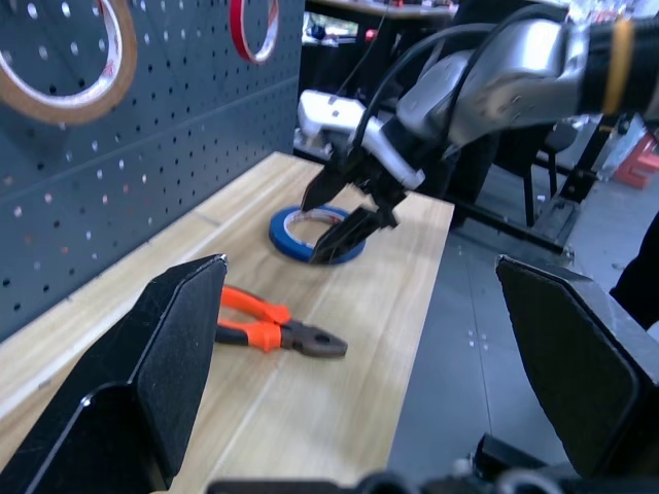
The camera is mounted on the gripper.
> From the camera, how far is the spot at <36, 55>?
Looks like 250 mm.
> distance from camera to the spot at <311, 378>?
Close to 301 mm.
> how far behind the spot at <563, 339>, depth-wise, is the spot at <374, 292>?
Around 309 mm deeper.
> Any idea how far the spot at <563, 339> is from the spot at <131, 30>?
Around 311 mm, point to point.
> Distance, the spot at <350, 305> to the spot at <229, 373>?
It comes to 125 mm.
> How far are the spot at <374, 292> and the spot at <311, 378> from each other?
They're about 116 mm apart.
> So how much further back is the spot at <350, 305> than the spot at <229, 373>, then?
The spot at <350, 305> is 74 mm farther back.
